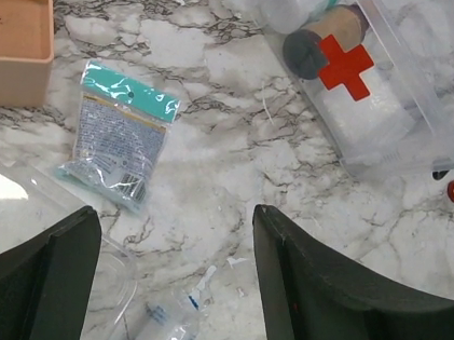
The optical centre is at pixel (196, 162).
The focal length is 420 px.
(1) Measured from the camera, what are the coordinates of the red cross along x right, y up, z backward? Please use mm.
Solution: (117, 73, -331)
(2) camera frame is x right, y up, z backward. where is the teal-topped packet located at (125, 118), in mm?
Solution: (-52, 32, -311)
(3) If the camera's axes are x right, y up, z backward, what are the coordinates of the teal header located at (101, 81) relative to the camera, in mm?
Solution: (-69, 59, -309)
